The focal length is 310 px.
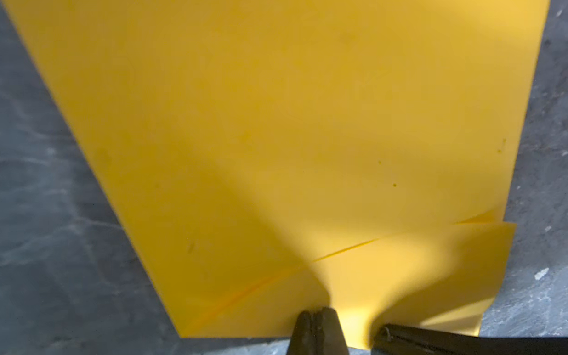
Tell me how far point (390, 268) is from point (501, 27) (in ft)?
0.224

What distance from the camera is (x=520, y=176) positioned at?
93mm

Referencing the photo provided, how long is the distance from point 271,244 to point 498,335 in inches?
5.28

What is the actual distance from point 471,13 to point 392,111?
27mm

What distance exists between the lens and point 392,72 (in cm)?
6.5

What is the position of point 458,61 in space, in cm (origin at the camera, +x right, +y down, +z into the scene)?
(4.1, -2.6, 6.7)

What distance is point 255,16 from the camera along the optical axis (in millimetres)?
55

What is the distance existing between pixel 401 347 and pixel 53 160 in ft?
0.338

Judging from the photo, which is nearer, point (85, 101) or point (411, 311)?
point (85, 101)

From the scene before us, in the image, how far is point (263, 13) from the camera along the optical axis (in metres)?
0.055

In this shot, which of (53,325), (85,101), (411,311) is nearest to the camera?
(85,101)

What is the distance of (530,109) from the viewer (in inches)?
3.16

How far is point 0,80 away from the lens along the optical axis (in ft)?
0.169

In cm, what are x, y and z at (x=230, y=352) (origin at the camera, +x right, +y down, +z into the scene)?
(-1.5, 4.7, 9.6)

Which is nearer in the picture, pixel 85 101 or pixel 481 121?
pixel 85 101

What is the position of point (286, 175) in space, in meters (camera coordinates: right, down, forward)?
(0.001, -0.001, 0.071)

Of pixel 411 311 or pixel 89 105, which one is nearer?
pixel 89 105

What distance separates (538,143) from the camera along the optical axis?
0.288 ft

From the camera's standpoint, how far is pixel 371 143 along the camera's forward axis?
72mm

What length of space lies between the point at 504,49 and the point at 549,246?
0.305ft

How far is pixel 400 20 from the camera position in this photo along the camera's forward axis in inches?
2.37

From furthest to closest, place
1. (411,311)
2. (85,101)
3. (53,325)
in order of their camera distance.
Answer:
(411,311), (53,325), (85,101)
